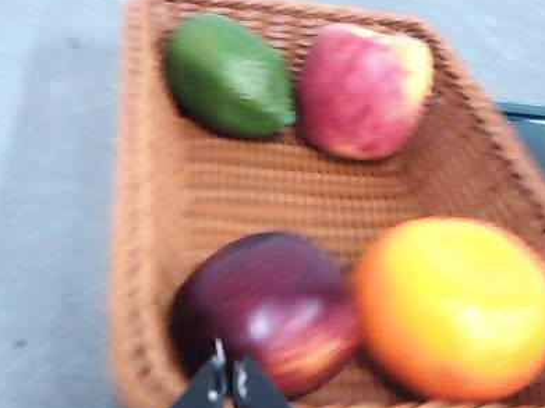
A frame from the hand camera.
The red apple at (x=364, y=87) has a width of 67 mm.
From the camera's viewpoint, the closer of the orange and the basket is the orange.
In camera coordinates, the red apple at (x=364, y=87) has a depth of 326 mm.
